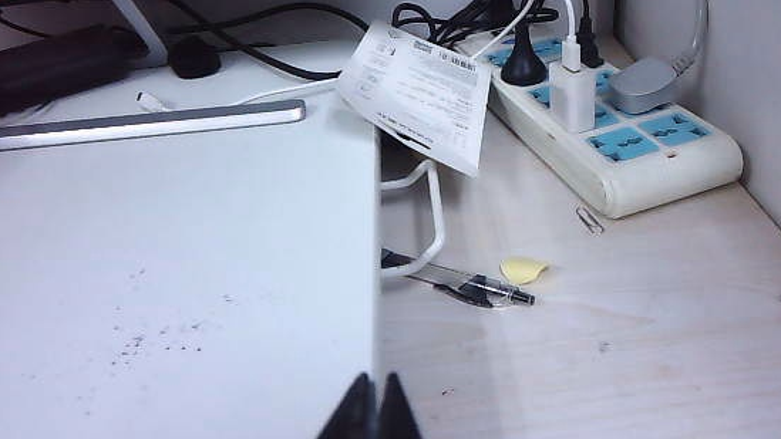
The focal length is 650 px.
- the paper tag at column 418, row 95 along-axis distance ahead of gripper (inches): 13
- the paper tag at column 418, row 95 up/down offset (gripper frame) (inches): 5 down
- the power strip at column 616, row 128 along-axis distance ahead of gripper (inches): 12
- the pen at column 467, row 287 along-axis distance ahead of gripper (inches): 8
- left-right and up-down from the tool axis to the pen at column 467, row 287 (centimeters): 2 to the right / 18 down
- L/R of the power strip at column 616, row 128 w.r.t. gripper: right
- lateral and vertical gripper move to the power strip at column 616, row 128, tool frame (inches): 5 to the right / 6 down
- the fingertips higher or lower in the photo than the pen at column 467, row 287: lower
